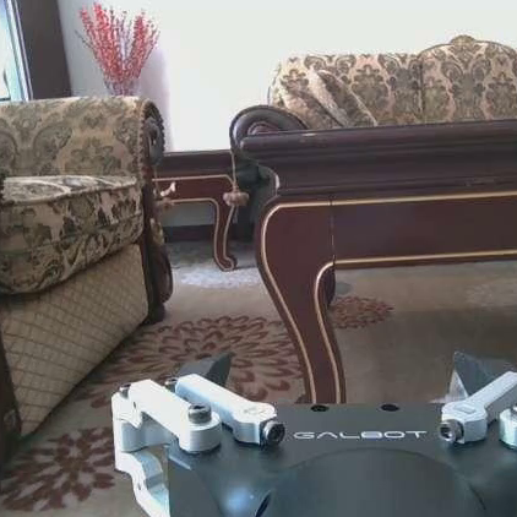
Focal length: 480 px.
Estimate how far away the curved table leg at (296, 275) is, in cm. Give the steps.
Real size ~ 31.5 cm
Edges: (291, 203), (306, 395)
Size in pixels = sqrt((306 - 291)**2 + (395 - 203)**2) = 193 px
Distance from the camera = focal length * real size / size in pixels = 480 * 31.5 / 193 = 78.3 cm
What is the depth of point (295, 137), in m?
0.668
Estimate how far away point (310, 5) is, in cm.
255.5
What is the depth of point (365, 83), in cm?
234.4
